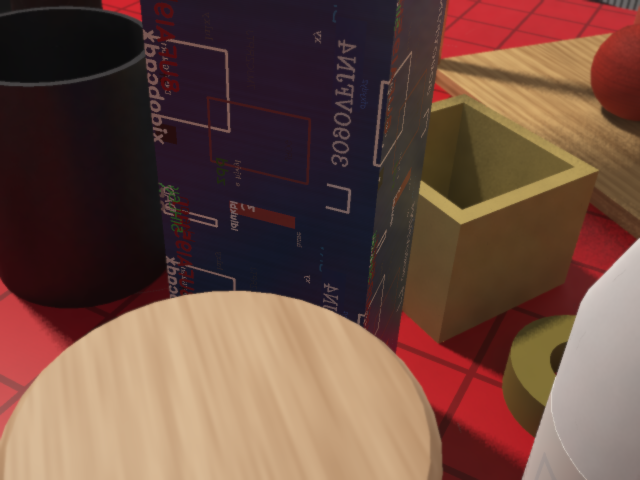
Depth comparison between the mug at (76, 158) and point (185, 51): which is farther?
the mug at (76, 158)
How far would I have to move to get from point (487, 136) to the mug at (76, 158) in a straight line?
20.4 cm
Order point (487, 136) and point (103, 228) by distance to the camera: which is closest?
point (103, 228)
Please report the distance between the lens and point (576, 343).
15.0 cm
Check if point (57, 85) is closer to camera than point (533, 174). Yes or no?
yes
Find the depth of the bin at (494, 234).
32.1 cm
